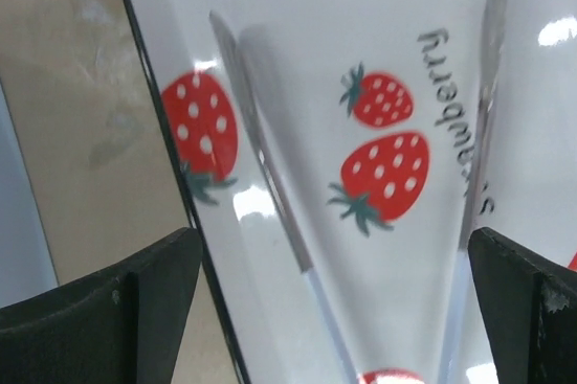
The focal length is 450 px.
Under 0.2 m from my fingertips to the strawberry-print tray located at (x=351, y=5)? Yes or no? Yes
